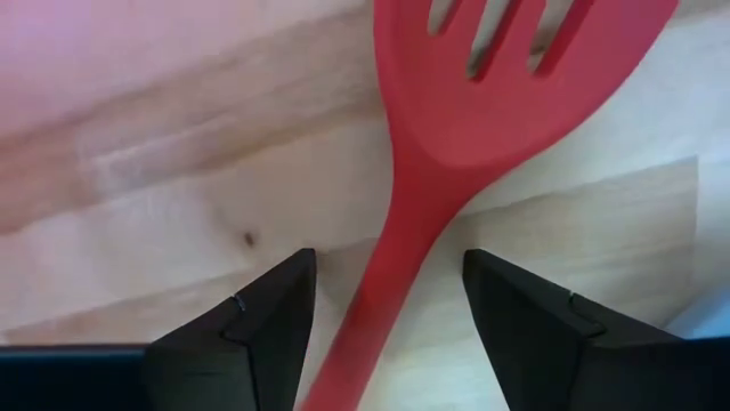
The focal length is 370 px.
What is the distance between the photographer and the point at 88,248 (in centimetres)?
10.1

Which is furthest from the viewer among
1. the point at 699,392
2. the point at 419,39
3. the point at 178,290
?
the point at 178,290

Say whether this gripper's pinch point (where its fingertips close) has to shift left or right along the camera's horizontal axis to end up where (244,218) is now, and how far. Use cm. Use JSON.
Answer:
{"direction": "left", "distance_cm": 4.2}

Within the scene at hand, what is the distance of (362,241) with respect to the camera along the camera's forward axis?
9.9cm

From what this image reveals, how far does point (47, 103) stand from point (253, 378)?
8.3 cm

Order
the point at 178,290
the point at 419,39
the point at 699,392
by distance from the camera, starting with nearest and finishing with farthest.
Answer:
the point at 699,392
the point at 419,39
the point at 178,290

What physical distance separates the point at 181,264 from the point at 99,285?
26 millimetres

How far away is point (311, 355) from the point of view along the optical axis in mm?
113

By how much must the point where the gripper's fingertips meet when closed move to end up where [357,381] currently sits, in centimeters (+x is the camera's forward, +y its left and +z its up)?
(0.5, 1.2, -3.7)

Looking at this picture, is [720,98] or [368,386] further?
[368,386]

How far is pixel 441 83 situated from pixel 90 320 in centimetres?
12.0

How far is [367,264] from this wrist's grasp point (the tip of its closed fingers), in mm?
12

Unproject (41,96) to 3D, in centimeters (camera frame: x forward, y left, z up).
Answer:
(8.8, 7.7, 2.5)

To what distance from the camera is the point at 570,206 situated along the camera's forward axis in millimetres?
95

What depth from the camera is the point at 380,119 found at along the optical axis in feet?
0.291

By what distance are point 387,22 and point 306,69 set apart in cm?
2.1

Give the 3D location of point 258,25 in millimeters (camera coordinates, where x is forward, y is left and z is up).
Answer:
(82, 23, 39)

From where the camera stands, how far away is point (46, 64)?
3.35 inches

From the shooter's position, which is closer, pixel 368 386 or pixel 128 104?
pixel 128 104

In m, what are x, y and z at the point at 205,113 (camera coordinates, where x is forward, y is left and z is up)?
(0.088, 0.038, 0.021)

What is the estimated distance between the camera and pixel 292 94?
0.087m

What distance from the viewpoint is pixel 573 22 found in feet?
0.282

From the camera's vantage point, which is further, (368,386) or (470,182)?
(368,386)

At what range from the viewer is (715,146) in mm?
90

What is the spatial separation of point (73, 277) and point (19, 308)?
0.021 m

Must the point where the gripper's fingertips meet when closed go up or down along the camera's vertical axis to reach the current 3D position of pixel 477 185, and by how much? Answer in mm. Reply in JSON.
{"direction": "up", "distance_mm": 23}

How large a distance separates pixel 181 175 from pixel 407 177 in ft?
0.188
